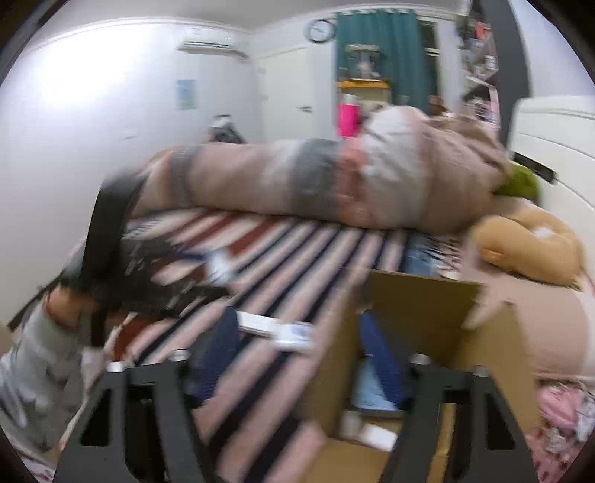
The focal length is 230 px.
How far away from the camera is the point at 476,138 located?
43.3cm

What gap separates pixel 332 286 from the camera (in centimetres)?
47.2

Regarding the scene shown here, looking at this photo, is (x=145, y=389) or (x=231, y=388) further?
(x=231, y=388)

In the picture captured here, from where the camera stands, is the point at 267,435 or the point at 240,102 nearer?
the point at 267,435

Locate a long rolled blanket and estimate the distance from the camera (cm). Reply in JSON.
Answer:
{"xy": [297, 185], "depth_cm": 66.0}

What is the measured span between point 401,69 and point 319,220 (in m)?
2.619

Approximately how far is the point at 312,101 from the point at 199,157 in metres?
2.712

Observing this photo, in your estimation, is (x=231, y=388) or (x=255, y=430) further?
(x=231, y=388)

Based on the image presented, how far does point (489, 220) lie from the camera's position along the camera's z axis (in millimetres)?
379

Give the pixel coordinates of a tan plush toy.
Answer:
(528, 249)

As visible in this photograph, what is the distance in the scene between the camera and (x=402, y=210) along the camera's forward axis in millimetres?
566

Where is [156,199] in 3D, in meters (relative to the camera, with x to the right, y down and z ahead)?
(-0.607, -0.233, 0.833)

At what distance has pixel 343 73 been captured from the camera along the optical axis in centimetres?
214.0

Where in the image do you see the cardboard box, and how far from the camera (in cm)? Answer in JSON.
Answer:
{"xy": [420, 304], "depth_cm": 21.7}

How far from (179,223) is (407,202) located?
783 millimetres

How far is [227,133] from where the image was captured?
2262mm

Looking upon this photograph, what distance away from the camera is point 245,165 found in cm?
70.2

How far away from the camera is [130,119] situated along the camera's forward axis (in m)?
1.560

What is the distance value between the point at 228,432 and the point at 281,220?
0.636 m

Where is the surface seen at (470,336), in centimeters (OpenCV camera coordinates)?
(19.7, 9.5, 19.2)
